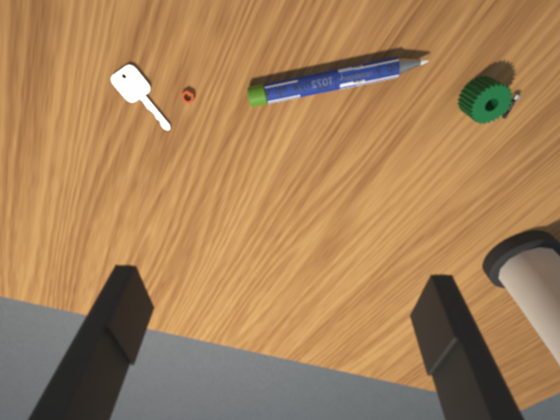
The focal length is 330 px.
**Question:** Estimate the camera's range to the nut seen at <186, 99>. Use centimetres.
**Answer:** 28.0 cm.

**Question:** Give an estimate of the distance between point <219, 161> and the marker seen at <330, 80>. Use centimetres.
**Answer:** 12.7 cm.

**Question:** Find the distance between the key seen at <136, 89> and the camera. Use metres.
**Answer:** 0.272 m.

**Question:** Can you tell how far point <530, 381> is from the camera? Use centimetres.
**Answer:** 66.9 cm.

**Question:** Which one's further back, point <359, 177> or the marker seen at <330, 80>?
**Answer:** Point <359, 177>.

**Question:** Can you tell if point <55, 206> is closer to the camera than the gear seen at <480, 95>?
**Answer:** No.

